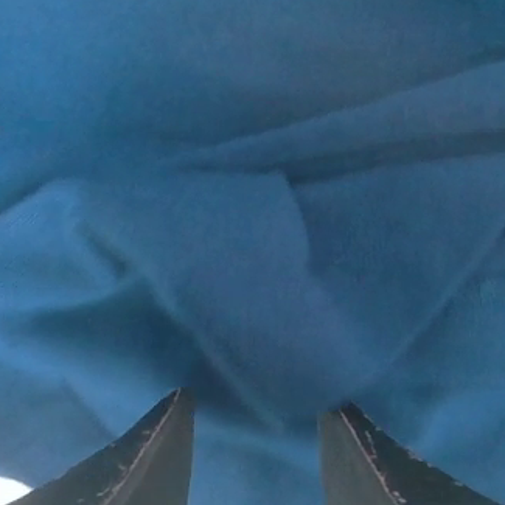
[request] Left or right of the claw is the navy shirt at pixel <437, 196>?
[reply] Right
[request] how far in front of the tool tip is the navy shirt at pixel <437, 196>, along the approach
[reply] Around 3.1 centimeters
